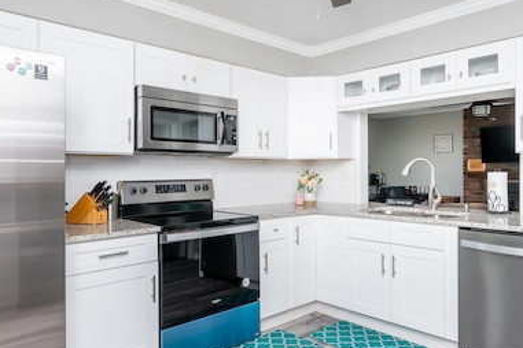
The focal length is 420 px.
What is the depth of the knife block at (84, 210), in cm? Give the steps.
Endpoints: (66, 214), (107, 214)
True size ≈ 26.3 cm
Size in the image = 107 - 66 = 41 px
Distance = focal length × true size / size in the image = 420 × 26.3 / 41 = 269.4 cm
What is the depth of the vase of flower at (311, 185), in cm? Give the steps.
Endpoints: (314, 171), (304, 206)
True size ≈ 36.0 cm
Size in the image = √((314 - 304)² + (206 - 171)²) = 36 px
Distance = focal length × true size / size in the image = 420 × 36.0 / 36 = 420.0 cm
